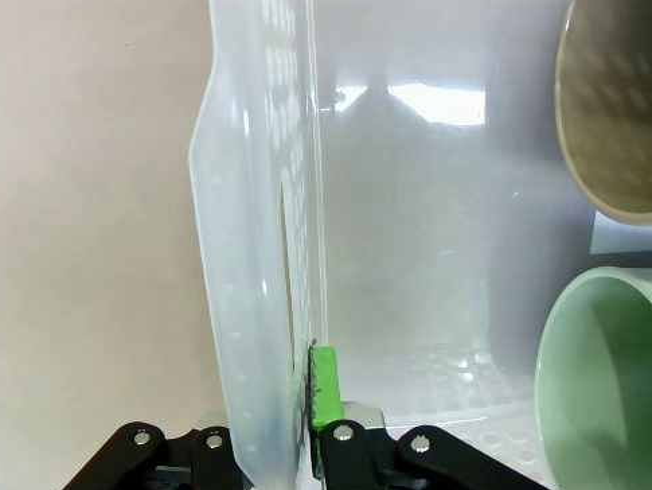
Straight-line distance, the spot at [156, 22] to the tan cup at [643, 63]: 176 mm.
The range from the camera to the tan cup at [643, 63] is 145 mm.
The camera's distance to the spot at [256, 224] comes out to 82 mm.
